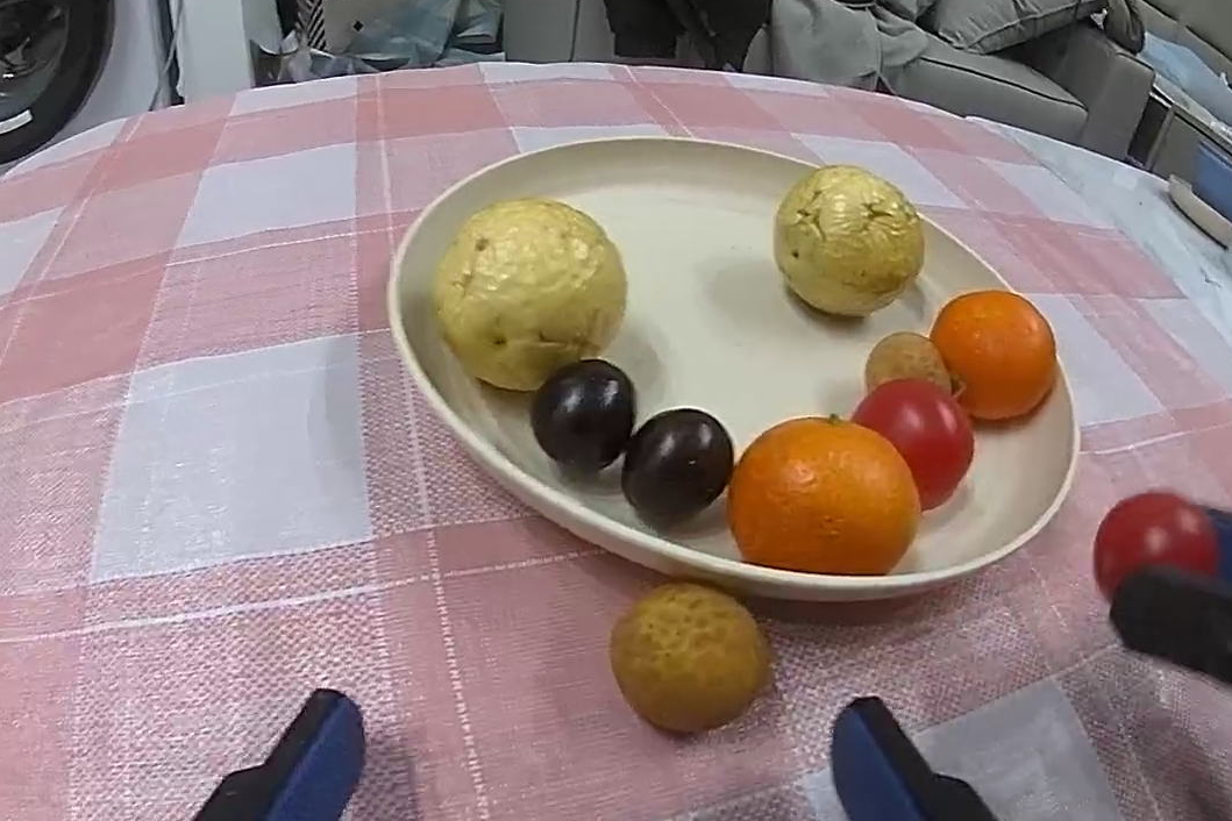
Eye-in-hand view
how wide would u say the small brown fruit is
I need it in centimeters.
Best guess: 2.7 centimeters.

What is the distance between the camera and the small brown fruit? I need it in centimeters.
Somewhere near 11.8 centimeters.

